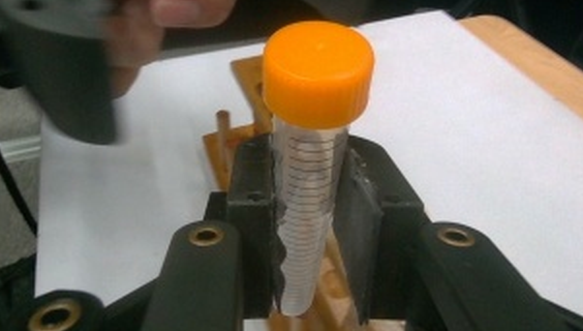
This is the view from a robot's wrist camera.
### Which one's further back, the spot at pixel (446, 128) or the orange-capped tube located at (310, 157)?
The spot at pixel (446, 128).

